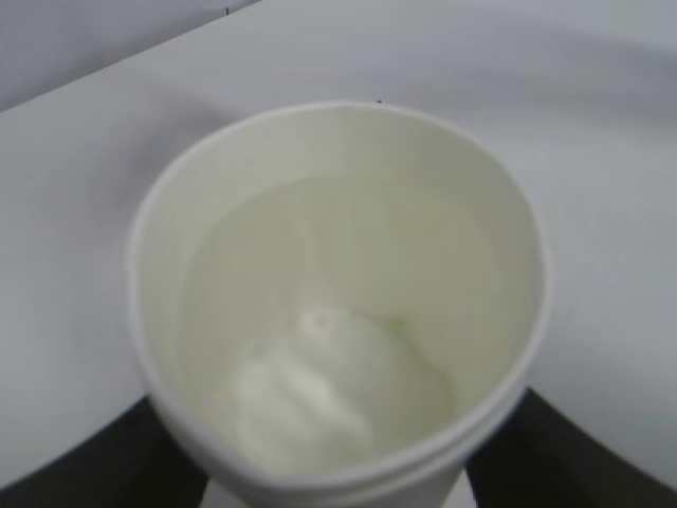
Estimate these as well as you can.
Q: What depth would a depth sensor at the camera report for the spot at <372, 86>? I need it in centimeters. Answer in JSON.
A: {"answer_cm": 35.0}
Q: In terms of distance to the camera, which is greater: the spot at <648, 31> or the spot at <556, 110>? Answer in JSON.
A: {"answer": "spot at <648, 31>"}
Q: Please determine how far apart the spot at <648, 31> and the spot at <499, 48> are. I need it in centimeters. Answer in JSON.
A: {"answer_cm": 12.9}
Q: How far from the camera would you say the spot at <530, 93> is? I need it in centimeters. Answer in JSON.
A: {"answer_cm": 34.0}
Q: Is the spot at <51, 159> at a shallower depth than the spot at <545, 450>? Answer in JSON.
A: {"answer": false}
Q: From where this photo was taken, how far away is the spot at <499, 48>? I need it in centimeters. Answer in JSON.
A: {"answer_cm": 39.6}
Q: Please give distance of the spot at <545, 450> from the spot at <530, 93>. I need it in centimeters. Answer in JSON.
A: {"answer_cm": 30.4}
